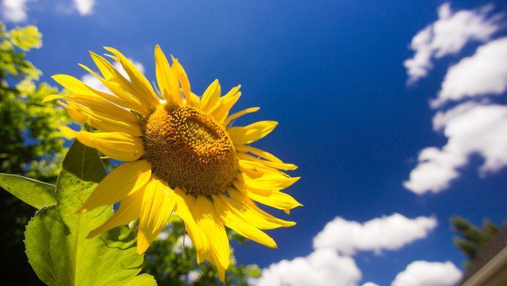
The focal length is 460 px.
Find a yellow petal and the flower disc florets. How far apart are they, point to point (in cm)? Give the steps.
Yellow petal: at (87, 89), depth ≈ 40.3 cm
Flower disc florets: at (189, 150), depth ≈ 46.8 cm
Gap in the image plane ≈ 9.7 cm
Depth gap = 46.8 − 40.3 = 6.5 cm
Distance = √(gap in the image plane² + depth gap²) = √(9.7² + 6.5²) = 11.7 cm
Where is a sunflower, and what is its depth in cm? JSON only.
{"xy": [177, 156], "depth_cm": 44.5}
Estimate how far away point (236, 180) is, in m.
0.506
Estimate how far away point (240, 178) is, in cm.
50.2
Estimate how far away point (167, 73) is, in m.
0.465
